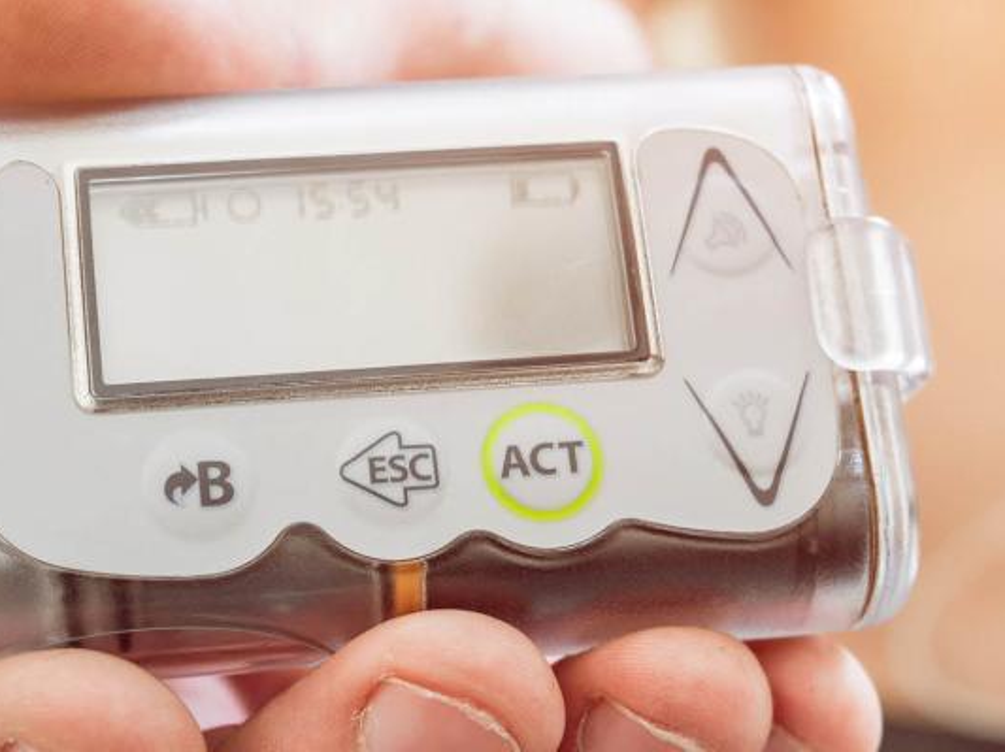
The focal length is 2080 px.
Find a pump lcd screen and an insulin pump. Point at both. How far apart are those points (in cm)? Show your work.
Pump lcd screen: at (355, 268), depth ≈ 16.3 cm
Insulin pump: at (353, 383), depth ≈ 16.0 cm
Gap across the image ≈ 0.9 cm
Depth gap = 16.3 - 16.0 = 0.3 cm
Distance = √(gap across the image² + depth gap²) = √(0.9² + 0.3²) = 0.9 cm
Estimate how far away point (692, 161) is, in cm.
16.9
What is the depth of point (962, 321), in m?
0.31
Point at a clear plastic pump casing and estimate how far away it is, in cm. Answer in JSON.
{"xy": [308, 585], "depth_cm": 15.8}
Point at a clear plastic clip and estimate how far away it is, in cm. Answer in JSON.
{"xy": [868, 300], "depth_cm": 16.5}
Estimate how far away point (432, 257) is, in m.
0.17
